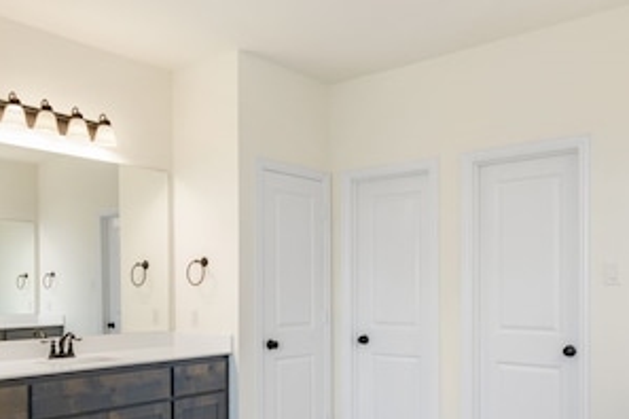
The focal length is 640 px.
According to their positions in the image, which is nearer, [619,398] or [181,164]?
[619,398]

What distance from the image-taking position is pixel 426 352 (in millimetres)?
3861

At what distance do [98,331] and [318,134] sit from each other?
1938 mm

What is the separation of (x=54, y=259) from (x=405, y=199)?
217cm

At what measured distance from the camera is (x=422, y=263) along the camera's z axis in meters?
4.02

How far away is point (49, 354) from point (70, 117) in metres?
1.29

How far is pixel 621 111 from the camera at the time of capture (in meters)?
3.34

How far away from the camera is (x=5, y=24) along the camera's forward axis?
336 cm

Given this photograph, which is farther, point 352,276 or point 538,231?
point 352,276

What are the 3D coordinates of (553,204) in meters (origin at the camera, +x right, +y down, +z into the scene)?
(1.32, -0.01, 3.58)

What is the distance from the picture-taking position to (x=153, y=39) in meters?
3.69

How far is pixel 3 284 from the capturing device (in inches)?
128

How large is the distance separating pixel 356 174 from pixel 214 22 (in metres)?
1.38

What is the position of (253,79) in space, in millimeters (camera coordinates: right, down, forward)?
(-373, -755, 3956)

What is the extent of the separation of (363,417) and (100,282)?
1941 mm

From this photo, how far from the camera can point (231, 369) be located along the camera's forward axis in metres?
3.65

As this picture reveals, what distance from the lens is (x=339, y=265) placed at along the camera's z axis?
435cm

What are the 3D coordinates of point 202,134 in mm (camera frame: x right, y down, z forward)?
(-692, -439, 3987)

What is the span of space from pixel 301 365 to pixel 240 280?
0.80 metres

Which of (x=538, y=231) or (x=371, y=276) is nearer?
(x=538, y=231)

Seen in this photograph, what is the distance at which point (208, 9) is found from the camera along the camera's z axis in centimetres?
336
